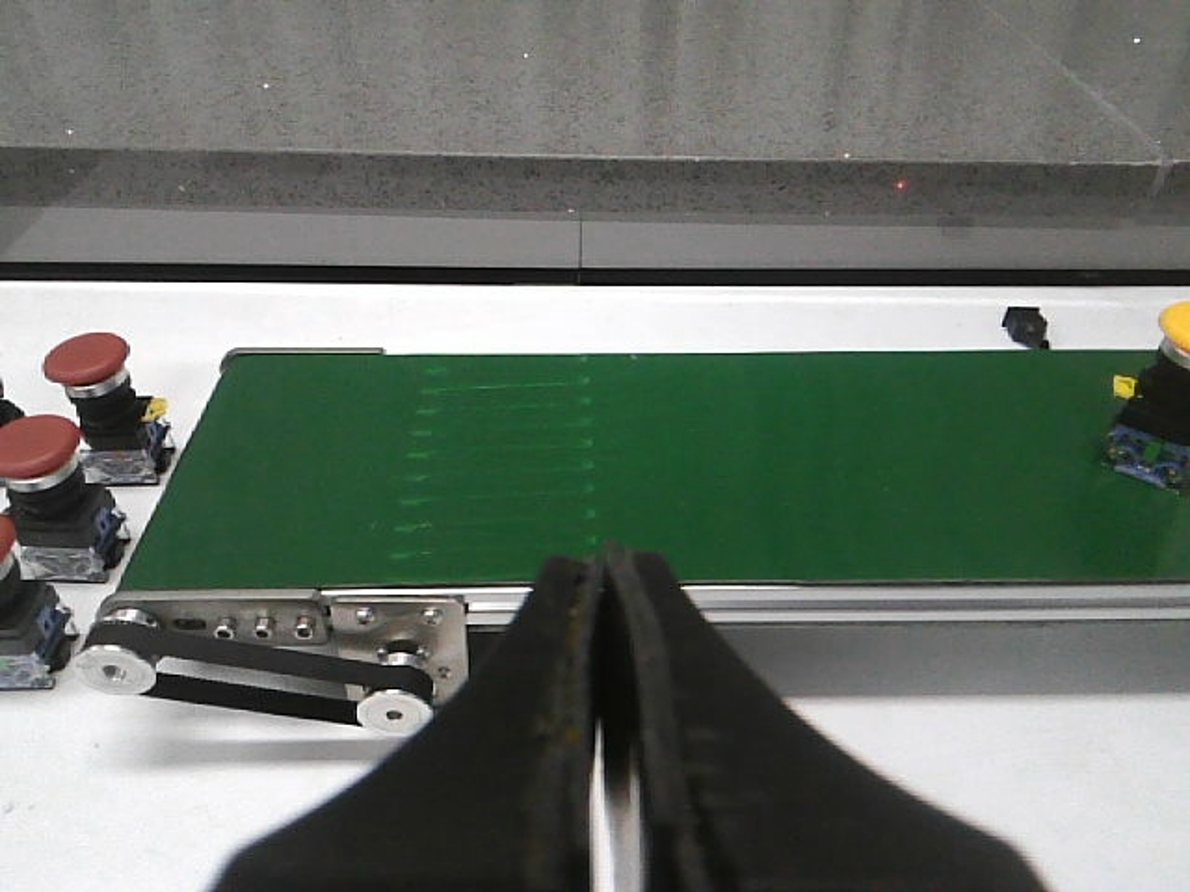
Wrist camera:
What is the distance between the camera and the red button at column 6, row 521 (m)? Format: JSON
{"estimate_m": 0.356}
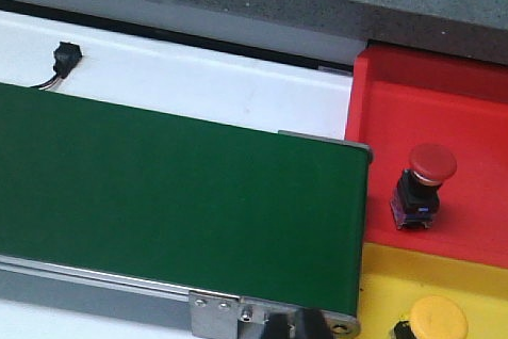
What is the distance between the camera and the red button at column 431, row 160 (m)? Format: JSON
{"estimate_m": 0.412}
